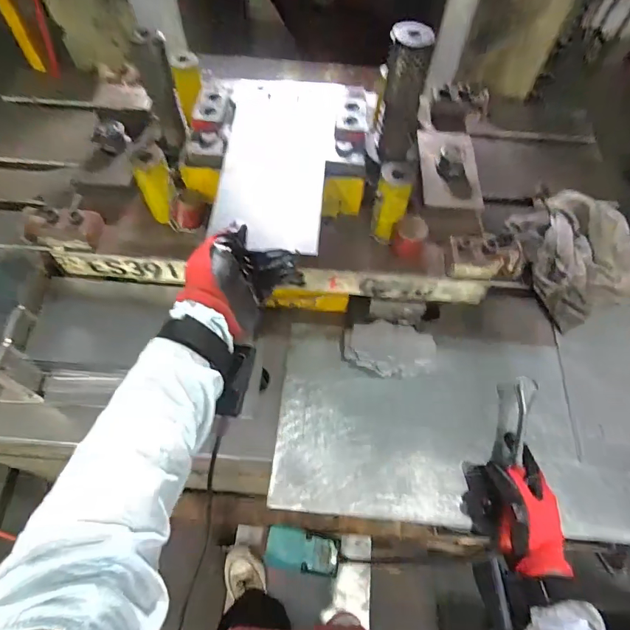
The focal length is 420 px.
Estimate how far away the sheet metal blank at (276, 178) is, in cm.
52.9
